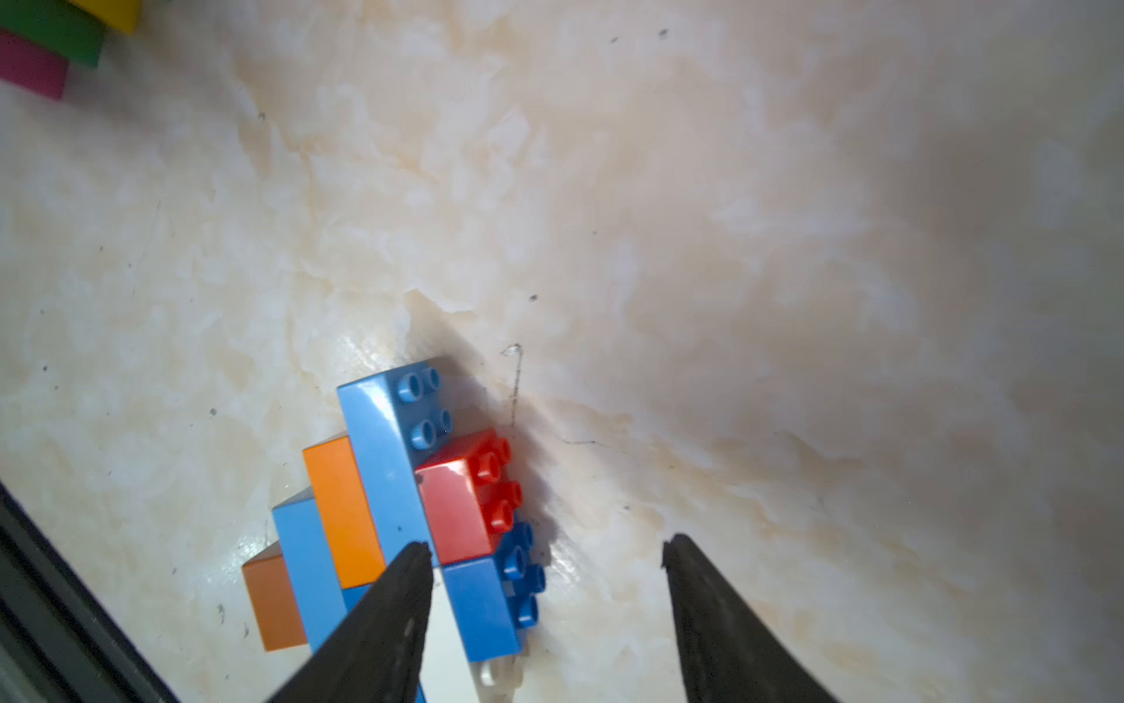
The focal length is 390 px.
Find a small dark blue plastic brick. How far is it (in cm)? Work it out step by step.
Pixel: (493, 584)
Edge pixels: (488, 556), (516, 653)
Size in pixels = √((516 - 488)² + (653 - 556)²) = 101 px
Actual size ≈ 3.2 cm
Distance = focal length · actual size / size in pixels = 390 · 3.2 / 101 = 12.4 cm
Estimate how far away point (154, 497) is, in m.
0.187
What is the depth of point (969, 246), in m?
0.128
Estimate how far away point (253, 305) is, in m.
0.173
